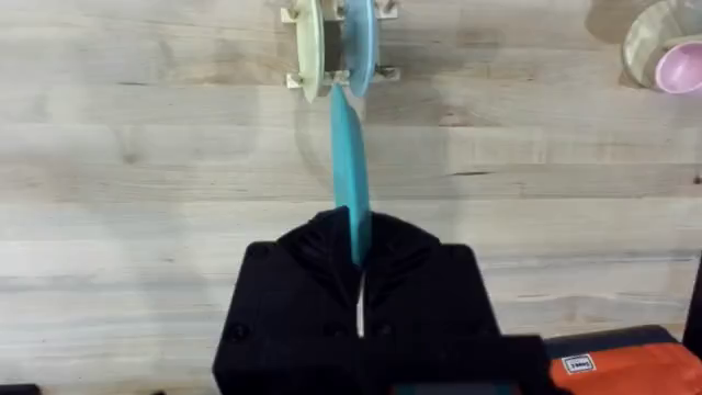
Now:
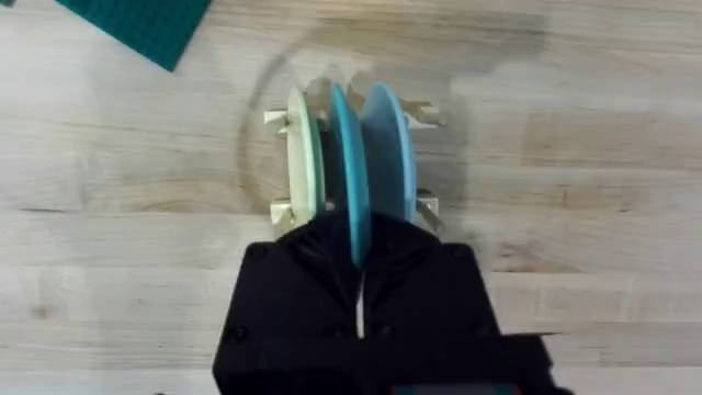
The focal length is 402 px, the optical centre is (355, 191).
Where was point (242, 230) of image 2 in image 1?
[266, 97]
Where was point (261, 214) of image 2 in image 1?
[279, 84]
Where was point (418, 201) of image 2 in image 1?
[385, 70]
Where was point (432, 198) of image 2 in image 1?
[394, 68]
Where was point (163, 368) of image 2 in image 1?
[214, 200]
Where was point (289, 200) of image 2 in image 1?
[298, 73]
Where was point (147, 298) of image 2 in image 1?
[202, 148]
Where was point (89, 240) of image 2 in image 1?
[162, 105]
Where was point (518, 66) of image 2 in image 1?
out of view
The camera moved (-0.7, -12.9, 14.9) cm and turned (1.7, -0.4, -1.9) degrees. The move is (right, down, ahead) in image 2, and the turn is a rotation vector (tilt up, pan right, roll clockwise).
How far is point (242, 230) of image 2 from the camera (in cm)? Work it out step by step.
In image 1: (266, 97)
Lens distortion: small
Without the rotation = (266, 97) rotated by (-1.7, 0.4, 1.9) degrees = (272, 107)
Parallax in y = 107 - 230 = -123 px
Pixels from centre = 107 - 191 = -84 px
Depth = (focal length * move down - pixels from centre * move ahead) / parallax = (402 * (-12.9) - (-84) * 14.9) / (-123) = (-5185.8 - (-1251.6)) / (-123) = -3934.2 / (-123) = 32.0 cm
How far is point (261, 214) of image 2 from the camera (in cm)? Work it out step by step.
In image 1: (279, 84)
Lens distortion: small
Without the rotation = (279, 84) rotated by (-1.7, 0.4, 1.9) degrees = (286, 94)
Parallax in y = 94 - 214 = -120 px
Pixels from centre = 94 - 191 = -97 px
Depth = (focal length * move down - pixels from centre * move ahead) / parallax = (402 * (-12.9) - (-97) * 14.9) / (-120) = (-5185.8 - (-1445.3)) / (-120) = -3740.5 / (-120) = 31.2 cm
